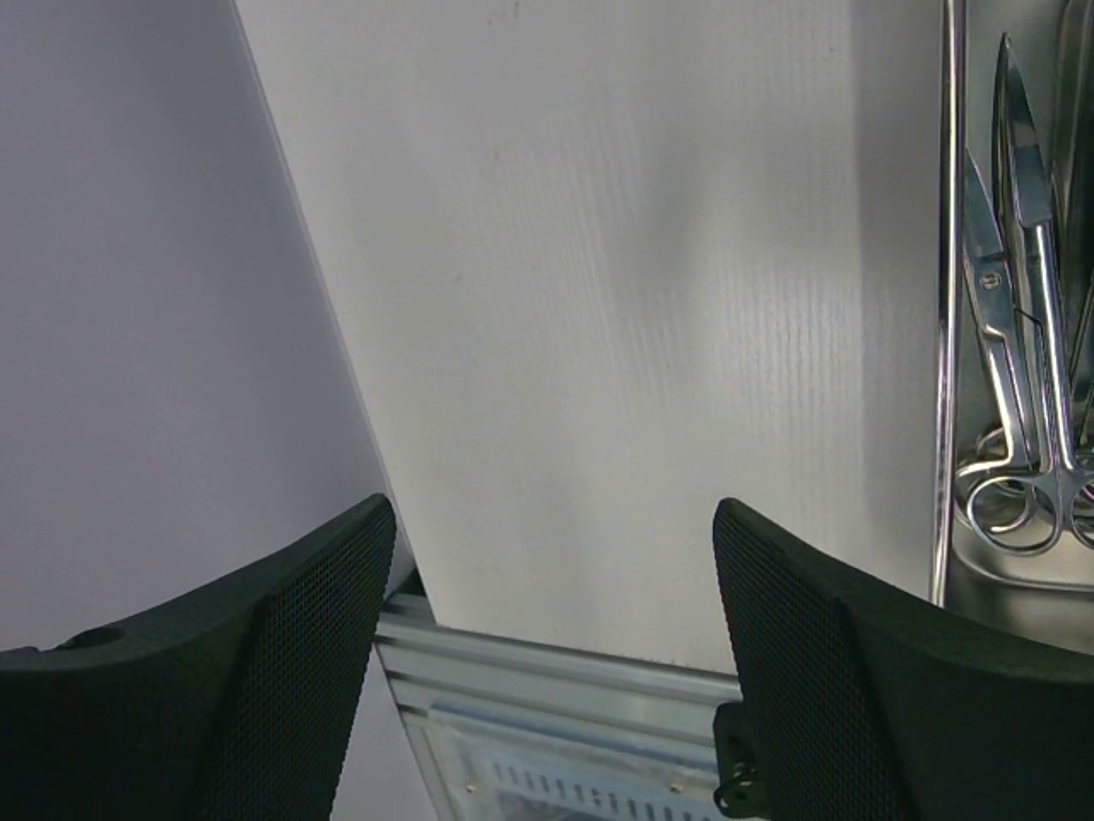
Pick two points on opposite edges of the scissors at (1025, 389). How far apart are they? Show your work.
Real size ≈ 14.8 cm
Endpoints: (1025, 96), (1025, 555)
Size in pixels = 555 - 96 = 459 px
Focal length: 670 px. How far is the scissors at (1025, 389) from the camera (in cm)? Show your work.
Distance from the camera = focal length × real size / size in pixels = 670 × 14.8 / 459 = 21.6 cm
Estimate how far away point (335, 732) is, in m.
0.108
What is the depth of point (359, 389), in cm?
33.4
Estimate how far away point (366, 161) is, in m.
0.274
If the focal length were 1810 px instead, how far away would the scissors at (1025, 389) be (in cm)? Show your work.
Distance from the camera = focal length × real size / size in pixels = 1810 × 14.8 / 459 = 58.4 cm
